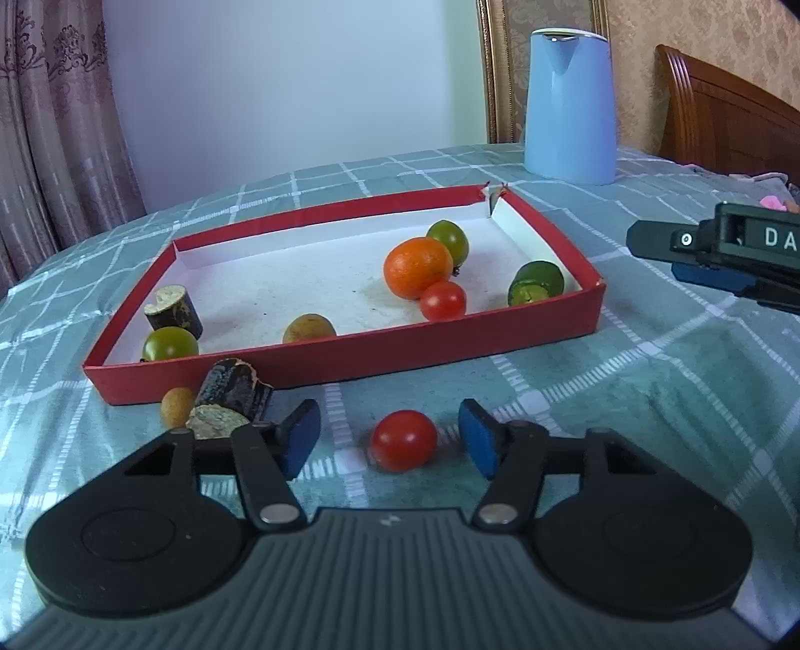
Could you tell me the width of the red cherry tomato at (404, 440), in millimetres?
Close to 27mm.
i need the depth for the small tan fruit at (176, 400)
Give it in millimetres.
Looks like 159mm.
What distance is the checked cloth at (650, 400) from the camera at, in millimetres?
The depth is 149mm.
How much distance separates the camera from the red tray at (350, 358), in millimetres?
Somewhere near 180mm.
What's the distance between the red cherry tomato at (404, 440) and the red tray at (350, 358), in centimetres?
~5.6cm
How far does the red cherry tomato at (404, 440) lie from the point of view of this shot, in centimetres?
Close to 13.7cm.
